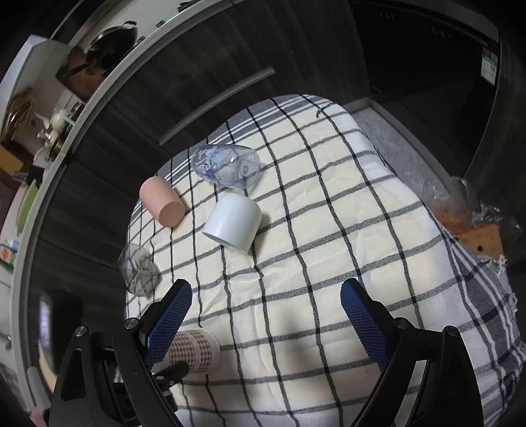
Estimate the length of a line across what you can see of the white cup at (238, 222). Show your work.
Physical size: about 6.2 cm
Opposite edges: (212, 211), (256, 231)
Size in pixels = sqrt((256 - 212)^2 + (231 - 211)^2) = 48 px
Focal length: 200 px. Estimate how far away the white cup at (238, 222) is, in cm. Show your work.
Depth = focal length * physical size / size in pixels = 200 * 6.2 / 48 = 25.8 cm
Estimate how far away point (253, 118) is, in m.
0.407
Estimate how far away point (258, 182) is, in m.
0.326
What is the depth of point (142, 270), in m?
0.307
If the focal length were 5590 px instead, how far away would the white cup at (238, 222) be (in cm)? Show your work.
Depth = focal length * physical size / size in pixels = 5590 * 6.2 / 48 = 722.0 cm
